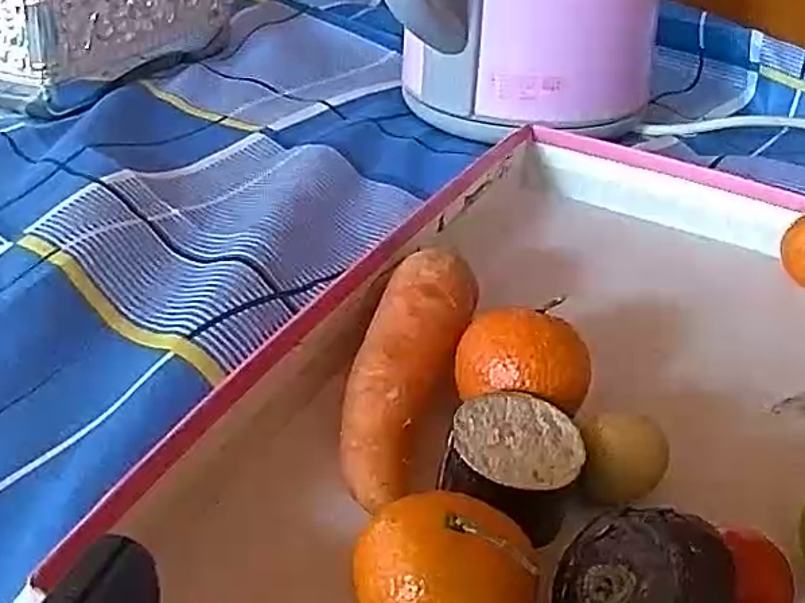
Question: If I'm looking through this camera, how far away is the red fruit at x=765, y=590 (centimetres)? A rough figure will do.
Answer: 17 centimetres

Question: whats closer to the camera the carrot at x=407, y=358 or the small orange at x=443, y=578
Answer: the small orange

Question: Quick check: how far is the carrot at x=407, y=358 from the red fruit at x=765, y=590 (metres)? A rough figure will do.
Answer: 0.11 metres

